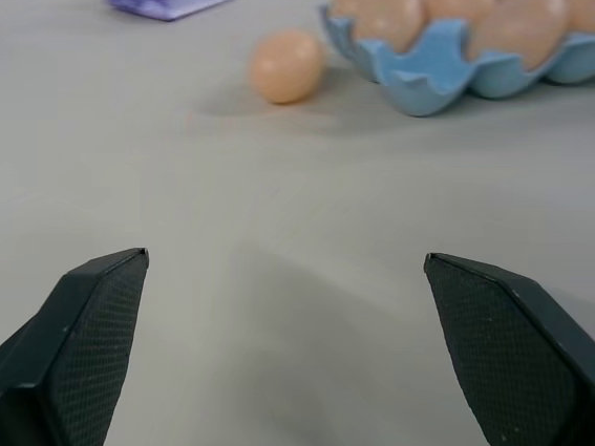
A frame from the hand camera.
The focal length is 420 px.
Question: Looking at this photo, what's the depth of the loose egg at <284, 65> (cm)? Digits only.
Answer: 23.0

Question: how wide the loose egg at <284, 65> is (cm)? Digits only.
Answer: 4.6

